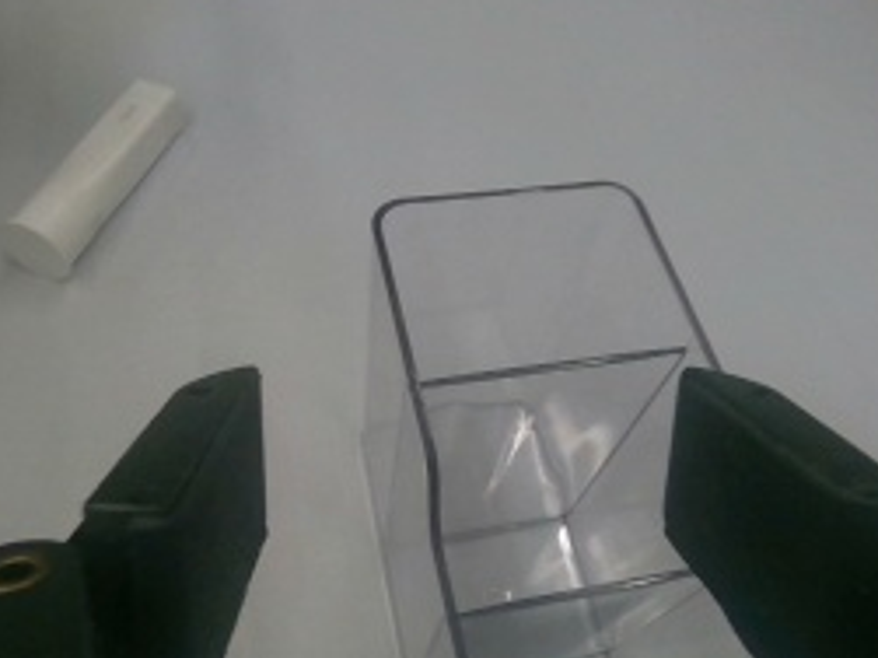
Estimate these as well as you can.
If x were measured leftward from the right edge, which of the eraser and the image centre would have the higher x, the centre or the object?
the object
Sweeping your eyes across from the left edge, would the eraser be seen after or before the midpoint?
before
